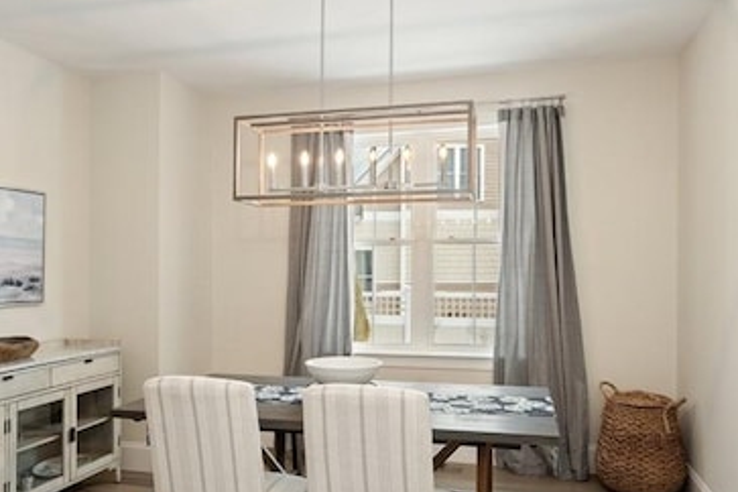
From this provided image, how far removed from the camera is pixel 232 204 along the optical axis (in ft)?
15.4

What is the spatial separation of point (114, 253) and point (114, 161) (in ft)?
2.05

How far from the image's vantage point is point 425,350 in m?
4.36

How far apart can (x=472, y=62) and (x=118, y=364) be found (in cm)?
297

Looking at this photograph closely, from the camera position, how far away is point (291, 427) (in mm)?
2254

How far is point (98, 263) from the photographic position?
4199 millimetres

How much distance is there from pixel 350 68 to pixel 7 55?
2.07 metres

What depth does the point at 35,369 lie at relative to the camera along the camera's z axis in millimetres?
3179

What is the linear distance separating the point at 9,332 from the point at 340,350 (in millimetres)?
2076

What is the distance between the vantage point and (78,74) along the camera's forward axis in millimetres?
4232

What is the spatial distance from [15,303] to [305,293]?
1.83 metres

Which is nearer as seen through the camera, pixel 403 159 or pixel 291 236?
pixel 403 159

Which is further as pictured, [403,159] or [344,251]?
[344,251]

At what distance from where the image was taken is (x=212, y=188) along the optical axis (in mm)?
4744

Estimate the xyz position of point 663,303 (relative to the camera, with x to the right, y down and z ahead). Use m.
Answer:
(1.88, 0.38, 3.99)

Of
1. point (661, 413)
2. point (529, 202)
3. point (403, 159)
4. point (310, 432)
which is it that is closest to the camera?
point (310, 432)

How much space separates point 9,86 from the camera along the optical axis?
370 cm

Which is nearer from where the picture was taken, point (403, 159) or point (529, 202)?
point (403, 159)

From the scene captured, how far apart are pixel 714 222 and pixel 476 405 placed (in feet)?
5.34

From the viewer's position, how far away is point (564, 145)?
419cm

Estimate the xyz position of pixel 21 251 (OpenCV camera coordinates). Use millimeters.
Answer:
(-2095, 39, 3685)

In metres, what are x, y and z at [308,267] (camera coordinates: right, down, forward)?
(-0.44, 0.16, 4.41)

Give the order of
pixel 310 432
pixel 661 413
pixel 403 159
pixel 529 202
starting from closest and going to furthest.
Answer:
1. pixel 310 432
2. pixel 403 159
3. pixel 661 413
4. pixel 529 202
